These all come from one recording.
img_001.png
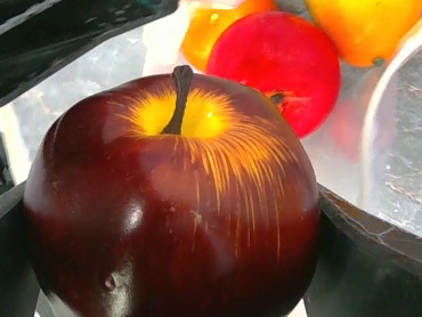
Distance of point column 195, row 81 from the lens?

~116 mm

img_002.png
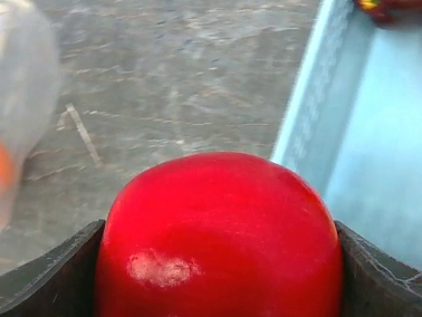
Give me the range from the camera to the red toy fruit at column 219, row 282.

~100 mm

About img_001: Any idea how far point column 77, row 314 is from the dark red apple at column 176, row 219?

~32 mm

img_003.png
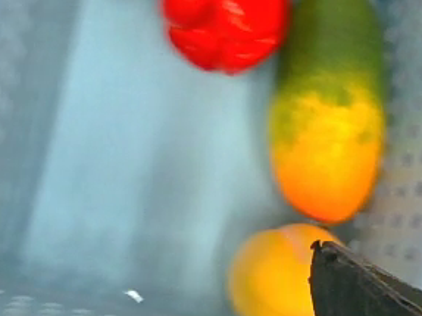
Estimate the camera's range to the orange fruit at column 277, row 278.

~269 mm

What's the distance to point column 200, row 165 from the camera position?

~317 mm

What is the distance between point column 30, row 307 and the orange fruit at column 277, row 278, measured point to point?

~115 mm

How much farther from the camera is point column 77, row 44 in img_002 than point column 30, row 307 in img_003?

163 mm

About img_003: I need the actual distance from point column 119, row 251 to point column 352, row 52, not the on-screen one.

~153 mm

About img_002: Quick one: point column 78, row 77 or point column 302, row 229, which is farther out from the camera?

point column 78, row 77

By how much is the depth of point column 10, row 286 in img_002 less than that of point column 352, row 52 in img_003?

187 mm

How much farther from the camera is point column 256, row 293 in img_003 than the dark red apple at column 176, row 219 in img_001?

185 mm

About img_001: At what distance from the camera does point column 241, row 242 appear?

~90 mm

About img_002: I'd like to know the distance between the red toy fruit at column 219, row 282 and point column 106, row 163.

~296 mm

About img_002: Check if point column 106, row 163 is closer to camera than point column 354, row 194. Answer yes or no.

no

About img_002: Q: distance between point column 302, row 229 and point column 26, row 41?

~404 mm

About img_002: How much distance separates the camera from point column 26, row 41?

~433 mm

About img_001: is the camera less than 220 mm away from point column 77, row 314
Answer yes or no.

yes

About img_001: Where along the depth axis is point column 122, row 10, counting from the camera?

~134 mm

